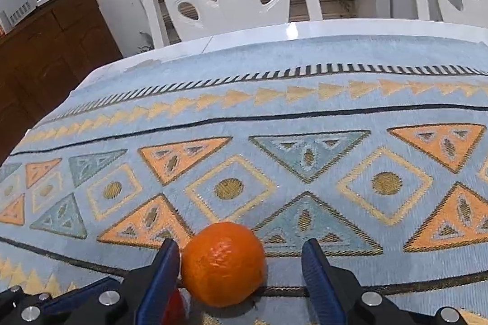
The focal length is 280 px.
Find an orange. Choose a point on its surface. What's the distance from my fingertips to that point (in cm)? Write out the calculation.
Where the fingertips would meet: pixel (241, 252), depth ≈ 12.9 cm
Orange: pixel (222, 263), depth ≈ 11.6 cm
Ahead = object depth - fingertip depth = 11.6 - 12.9 = -1.3 cm
Right of the fingertips ≈ -0.8 cm
Down from the fingertips ≈ 0.1 cm
Total distance = √(ahead² + right² + down²) = √((-1.3)² + (-0.8)² + 0.1²) = 1.5 cm
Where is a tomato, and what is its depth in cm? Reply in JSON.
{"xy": [174, 311], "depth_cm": 12.6}
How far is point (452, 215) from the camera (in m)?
0.125
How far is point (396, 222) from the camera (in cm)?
13.6
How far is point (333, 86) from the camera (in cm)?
21.8
